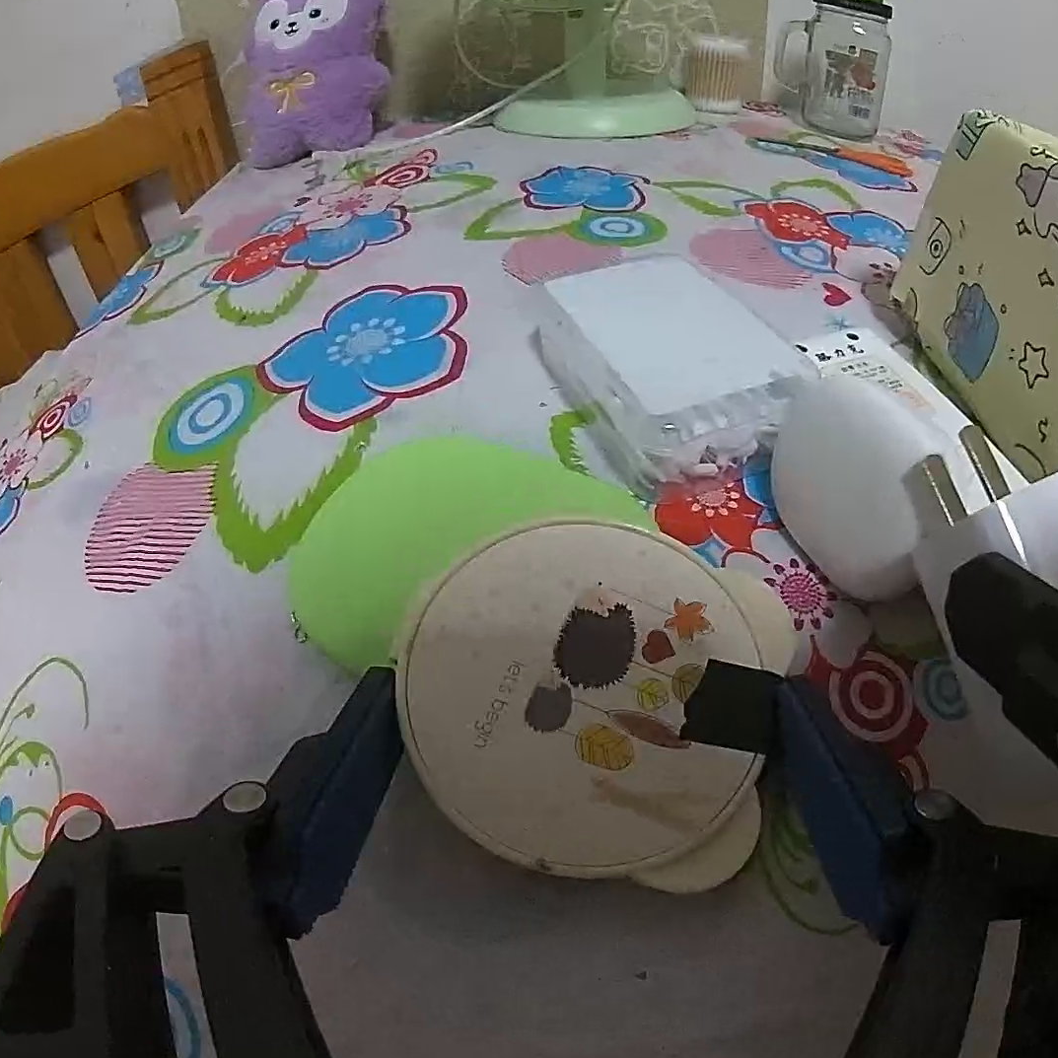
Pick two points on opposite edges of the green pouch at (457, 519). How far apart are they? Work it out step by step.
Actual size ≈ 7.9 cm
Endpoints: (289, 604), (561, 467)
Size in pixels = sqrt((561 - 289)^2 + (604 - 467)^2) = 305 px
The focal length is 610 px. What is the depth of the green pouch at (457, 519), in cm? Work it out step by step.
Distance from the camera = focal length * actual size / size in pixels = 610 * 7.9 / 305 = 15.8 cm
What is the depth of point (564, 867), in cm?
9.3
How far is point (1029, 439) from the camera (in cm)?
15.0
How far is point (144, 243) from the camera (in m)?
0.503
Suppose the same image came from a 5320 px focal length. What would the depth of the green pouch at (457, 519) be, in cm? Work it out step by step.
Distance from the camera = focal length * actual size / size in pixels = 5320 * 7.9 / 305 = 137.8 cm
